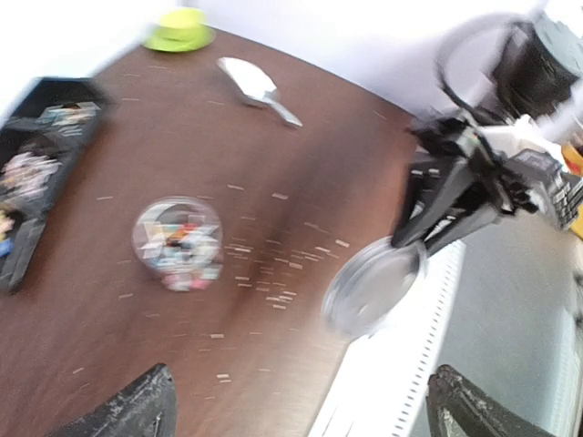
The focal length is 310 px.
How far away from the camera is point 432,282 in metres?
0.448

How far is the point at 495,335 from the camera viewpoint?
425mm

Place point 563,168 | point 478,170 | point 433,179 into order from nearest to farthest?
point 563,168, point 478,170, point 433,179

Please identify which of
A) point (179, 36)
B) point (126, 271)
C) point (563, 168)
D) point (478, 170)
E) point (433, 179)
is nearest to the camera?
point (563, 168)

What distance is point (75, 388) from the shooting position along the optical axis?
279 millimetres

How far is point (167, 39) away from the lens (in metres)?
0.584

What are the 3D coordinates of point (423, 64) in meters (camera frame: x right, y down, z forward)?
(0.281, -0.372, 0.592)

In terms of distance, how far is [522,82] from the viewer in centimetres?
17.2

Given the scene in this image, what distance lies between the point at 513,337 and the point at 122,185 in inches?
27.60

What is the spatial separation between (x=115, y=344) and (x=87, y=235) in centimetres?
16.3

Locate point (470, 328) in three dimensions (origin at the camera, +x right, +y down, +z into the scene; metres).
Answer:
(0.275, 0.161, 0.423)

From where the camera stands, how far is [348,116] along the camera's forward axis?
0.582 m

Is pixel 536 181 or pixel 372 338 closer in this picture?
pixel 536 181

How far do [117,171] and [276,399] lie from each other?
1.336 feet

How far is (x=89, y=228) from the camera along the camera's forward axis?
37.7 cm

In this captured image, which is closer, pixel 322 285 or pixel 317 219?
pixel 322 285

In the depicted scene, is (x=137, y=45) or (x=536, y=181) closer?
(x=536, y=181)

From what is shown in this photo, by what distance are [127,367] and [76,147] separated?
1.109 feet

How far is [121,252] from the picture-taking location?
0.374 metres

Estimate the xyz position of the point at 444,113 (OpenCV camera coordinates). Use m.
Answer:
(0.104, -0.081, 0.192)

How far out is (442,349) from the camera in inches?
15.73

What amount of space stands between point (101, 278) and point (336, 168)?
15.85 inches

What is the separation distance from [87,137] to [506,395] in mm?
817
